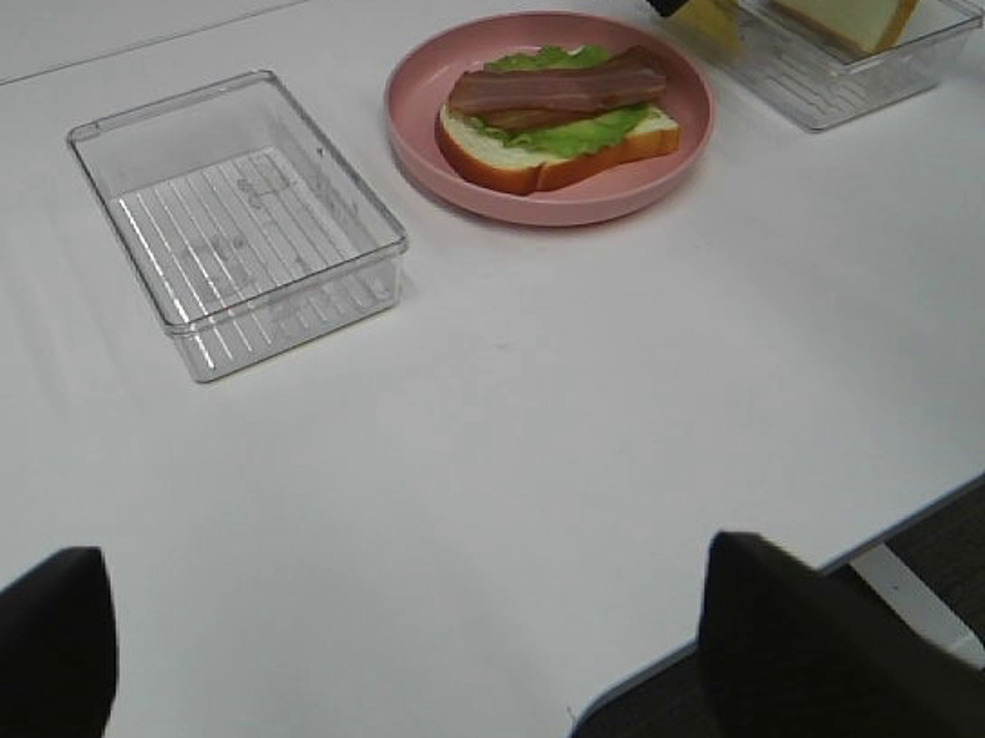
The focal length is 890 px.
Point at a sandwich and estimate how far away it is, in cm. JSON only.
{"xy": [536, 122], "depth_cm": 55.3}
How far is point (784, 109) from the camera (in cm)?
60.5
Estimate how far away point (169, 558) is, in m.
0.400
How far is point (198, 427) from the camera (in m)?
0.447
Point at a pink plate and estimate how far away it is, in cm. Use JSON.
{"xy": [419, 85], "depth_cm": 61.7}
